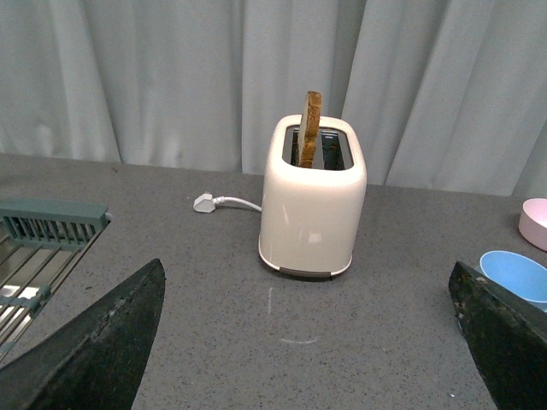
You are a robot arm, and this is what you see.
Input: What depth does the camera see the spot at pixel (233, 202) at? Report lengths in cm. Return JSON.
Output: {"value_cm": 63.6}
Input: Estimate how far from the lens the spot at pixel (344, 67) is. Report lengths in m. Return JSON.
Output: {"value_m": 0.611}
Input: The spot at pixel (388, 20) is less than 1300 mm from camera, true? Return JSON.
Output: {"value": true}
